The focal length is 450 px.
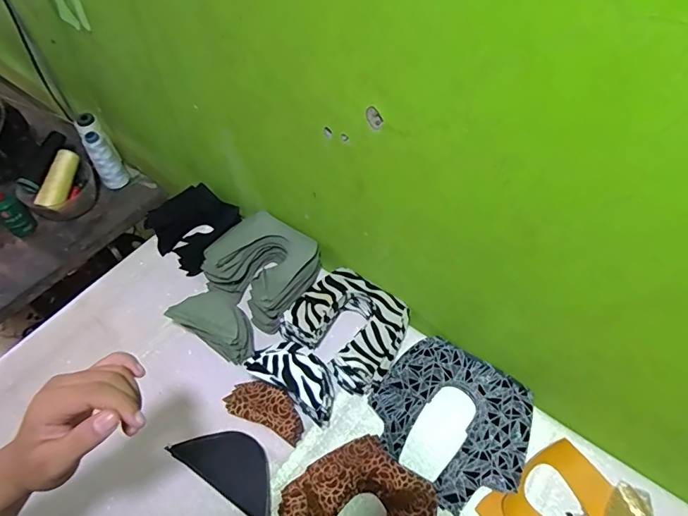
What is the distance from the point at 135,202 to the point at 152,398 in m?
0.39

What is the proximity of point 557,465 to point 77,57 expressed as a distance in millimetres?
1106

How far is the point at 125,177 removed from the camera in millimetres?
869

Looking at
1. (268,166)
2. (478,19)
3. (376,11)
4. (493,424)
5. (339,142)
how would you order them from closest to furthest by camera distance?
(478,19), (376,11), (339,142), (493,424), (268,166)

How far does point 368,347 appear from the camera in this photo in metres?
0.62

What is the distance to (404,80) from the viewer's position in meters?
0.39

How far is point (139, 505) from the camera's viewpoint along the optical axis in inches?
22.00

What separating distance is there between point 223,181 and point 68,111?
0.55 meters

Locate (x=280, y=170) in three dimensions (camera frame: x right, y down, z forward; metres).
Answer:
(-0.091, -0.126, 0.653)

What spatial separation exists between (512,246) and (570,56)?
19.7 centimetres

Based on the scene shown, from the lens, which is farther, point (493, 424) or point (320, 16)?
point (493, 424)

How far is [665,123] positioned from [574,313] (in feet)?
0.77

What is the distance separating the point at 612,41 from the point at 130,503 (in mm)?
669

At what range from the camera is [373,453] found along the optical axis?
55.1cm

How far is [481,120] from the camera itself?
374 mm

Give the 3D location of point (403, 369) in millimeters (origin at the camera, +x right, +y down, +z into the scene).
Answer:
(82, 153, 623)

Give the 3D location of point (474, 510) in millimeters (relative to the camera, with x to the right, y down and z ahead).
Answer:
(156, 302, 543)

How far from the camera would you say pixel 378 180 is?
53.0 cm

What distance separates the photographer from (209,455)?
57.3 cm

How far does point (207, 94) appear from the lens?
63.9 centimetres

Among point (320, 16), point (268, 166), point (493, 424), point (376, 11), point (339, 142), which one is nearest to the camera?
point (376, 11)

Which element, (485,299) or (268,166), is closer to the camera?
(485,299)

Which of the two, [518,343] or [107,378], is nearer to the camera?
[107,378]
